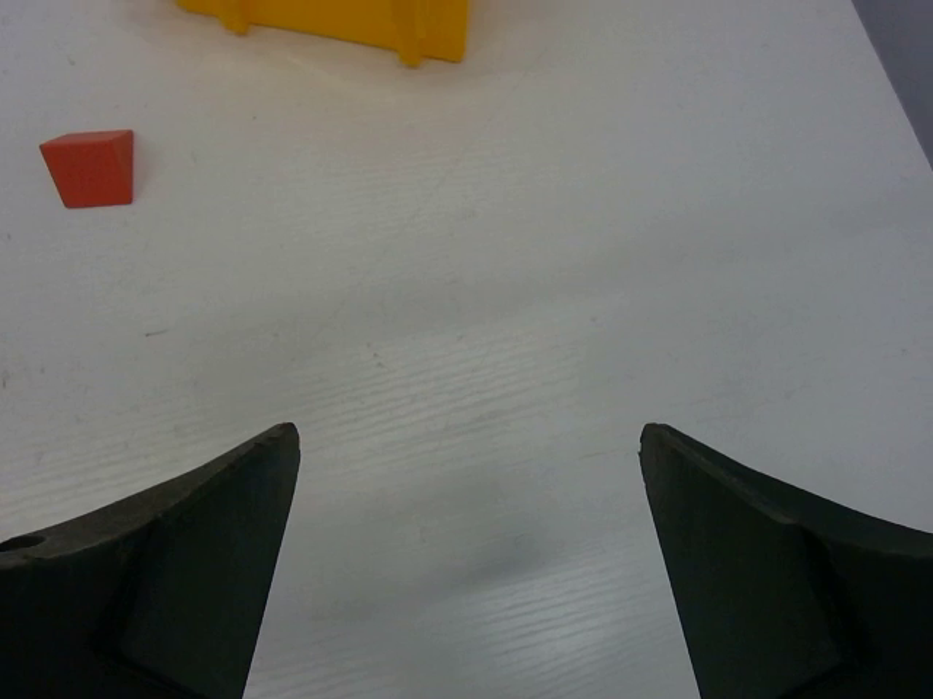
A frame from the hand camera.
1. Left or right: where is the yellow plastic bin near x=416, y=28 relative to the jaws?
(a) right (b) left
b
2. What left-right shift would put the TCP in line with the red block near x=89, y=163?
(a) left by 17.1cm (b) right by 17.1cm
a
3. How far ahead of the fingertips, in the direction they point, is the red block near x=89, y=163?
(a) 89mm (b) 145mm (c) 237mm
b
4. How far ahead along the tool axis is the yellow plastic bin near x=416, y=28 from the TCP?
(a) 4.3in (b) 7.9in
b
